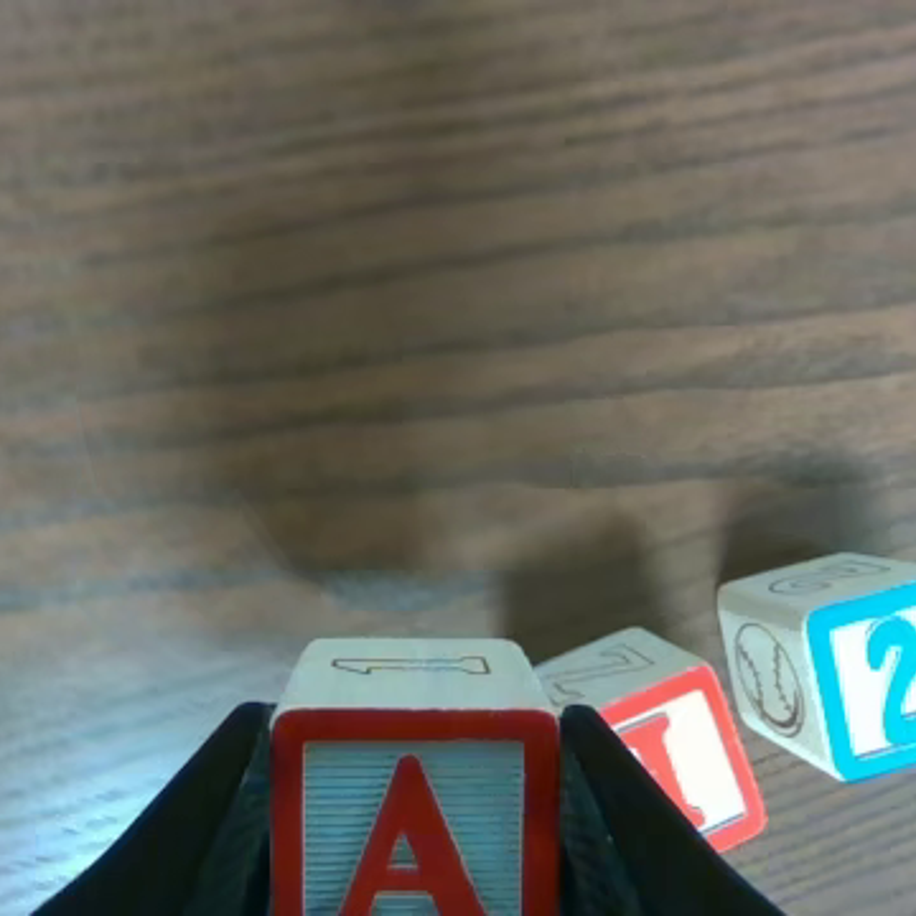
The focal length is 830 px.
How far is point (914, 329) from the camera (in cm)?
16.8
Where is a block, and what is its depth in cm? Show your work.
Location: (416, 726)
Opposite edges: (273, 777), (558, 777)
Size in pixels = 558 - 273 = 285 px
True size ~ 2.9 cm
Depth = focal length * true size / size in pixels = 830 * 2.9 / 285 = 8.4 cm
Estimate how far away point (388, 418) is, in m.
0.155
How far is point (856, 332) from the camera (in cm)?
16.7
